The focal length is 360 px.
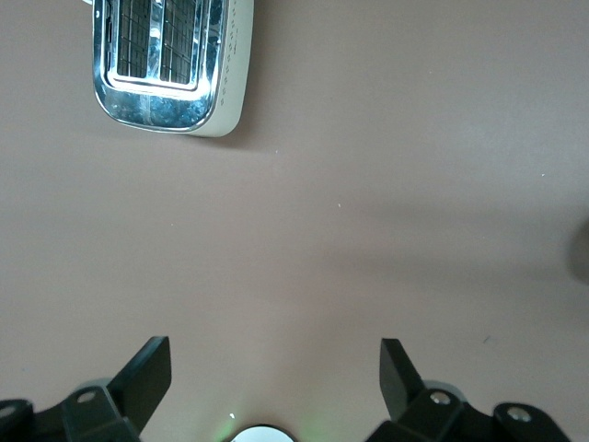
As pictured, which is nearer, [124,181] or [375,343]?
[124,181]

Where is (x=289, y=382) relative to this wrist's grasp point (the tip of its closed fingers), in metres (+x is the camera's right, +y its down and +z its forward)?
(-0.005, 0.245, 0.530)

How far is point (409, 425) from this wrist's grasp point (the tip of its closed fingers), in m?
0.086

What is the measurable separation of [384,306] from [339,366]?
15.0cm

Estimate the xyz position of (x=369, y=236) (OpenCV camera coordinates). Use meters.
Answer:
(0.127, 0.020, 0.628)

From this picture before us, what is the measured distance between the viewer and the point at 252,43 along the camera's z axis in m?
0.572

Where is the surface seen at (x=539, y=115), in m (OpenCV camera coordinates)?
(0.394, -0.178, 0.575)

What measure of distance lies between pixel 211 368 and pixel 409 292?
40.9 cm

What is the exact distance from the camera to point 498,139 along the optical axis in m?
0.585

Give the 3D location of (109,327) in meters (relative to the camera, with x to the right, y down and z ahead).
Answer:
(-0.364, 0.199, 0.687)

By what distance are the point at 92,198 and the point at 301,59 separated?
1.440ft

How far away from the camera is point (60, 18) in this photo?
57.7 cm

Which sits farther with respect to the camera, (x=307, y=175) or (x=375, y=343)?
(x=375, y=343)

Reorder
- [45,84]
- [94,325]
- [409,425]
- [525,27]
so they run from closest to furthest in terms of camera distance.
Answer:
[409,425] < [525,27] < [45,84] < [94,325]

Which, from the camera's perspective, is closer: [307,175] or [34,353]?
[307,175]

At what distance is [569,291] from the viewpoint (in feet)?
2.073

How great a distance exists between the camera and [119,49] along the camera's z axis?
41.8cm

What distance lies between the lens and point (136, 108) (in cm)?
42.6

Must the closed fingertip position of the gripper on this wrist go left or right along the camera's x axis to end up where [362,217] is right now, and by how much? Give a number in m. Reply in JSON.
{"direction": "right", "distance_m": 0.123}

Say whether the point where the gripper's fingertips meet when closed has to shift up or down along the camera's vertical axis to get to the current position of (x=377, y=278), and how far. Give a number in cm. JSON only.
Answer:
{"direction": "down", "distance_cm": 3.4}

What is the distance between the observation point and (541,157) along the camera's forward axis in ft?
1.927

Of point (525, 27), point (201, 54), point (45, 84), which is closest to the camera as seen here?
point (201, 54)

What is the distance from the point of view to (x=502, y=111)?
0.576 m

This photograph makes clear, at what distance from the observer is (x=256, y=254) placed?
644 mm

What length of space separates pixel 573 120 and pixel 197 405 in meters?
0.853

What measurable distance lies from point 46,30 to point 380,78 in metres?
0.553

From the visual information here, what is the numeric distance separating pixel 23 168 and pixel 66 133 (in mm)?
107
